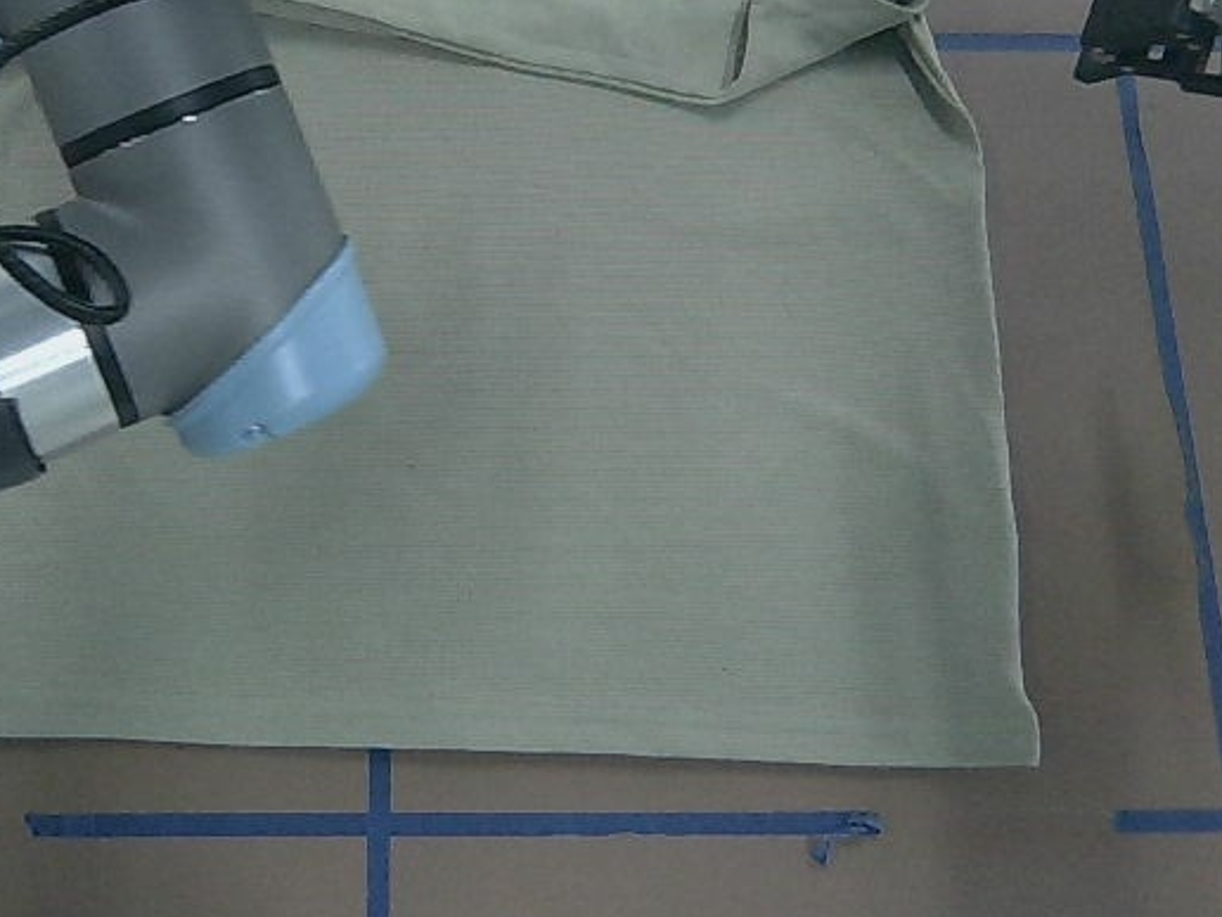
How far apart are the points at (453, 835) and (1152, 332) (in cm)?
43.1
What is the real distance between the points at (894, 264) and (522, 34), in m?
0.231
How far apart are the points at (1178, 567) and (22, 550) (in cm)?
55.8
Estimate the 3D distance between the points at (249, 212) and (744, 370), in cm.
39.2
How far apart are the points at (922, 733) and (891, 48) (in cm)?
35.5
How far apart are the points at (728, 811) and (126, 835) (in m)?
0.276
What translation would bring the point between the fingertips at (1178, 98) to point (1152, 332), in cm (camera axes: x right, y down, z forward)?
4.2, 10.9, 12.3
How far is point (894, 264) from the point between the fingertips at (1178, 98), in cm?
17.4
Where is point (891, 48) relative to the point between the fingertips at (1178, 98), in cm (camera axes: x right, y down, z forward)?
-7.7, -4.1, 17.1
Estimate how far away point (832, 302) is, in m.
0.849
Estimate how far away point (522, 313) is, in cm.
84.8
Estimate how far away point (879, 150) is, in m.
0.875
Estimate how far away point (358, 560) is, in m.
0.796
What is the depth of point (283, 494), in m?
0.812
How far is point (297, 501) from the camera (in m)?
0.810
